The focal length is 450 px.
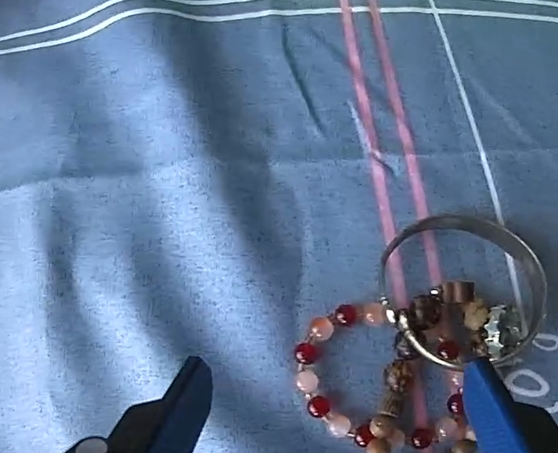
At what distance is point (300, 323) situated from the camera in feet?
0.513

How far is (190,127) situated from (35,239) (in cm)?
8.6

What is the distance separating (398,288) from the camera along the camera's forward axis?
6.17 inches

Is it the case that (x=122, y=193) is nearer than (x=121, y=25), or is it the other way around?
(x=122, y=193)

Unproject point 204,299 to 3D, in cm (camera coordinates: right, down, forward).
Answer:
(-2.8, 2.7, 16.3)

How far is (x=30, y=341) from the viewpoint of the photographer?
16.4 centimetres

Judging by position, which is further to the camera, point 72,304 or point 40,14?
point 40,14

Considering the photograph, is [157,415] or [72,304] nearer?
[157,415]

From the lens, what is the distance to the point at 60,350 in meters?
0.162

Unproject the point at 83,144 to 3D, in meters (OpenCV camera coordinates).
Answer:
(-0.092, -0.038, 0.192)

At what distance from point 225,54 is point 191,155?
5.5 cm

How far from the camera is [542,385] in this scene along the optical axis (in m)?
0.138

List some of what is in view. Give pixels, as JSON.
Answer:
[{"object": "silver bangle", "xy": [480, 225]}, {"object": "red bead bracelet", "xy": [305, 352]}]

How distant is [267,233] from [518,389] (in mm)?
111

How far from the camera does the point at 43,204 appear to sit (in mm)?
184

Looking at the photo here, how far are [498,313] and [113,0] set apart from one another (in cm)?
24.5

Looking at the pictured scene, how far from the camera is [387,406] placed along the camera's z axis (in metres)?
0.138

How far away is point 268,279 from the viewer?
163 mm
